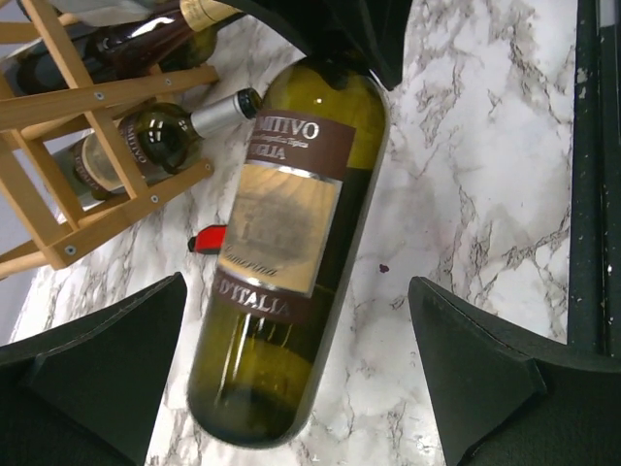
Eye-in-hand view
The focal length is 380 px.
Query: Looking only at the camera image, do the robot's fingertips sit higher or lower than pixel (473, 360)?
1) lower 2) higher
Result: 2
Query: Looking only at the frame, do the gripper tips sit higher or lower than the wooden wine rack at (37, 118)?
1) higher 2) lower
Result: 2
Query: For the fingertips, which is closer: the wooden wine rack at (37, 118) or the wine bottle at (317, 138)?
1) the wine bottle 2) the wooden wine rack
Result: 1
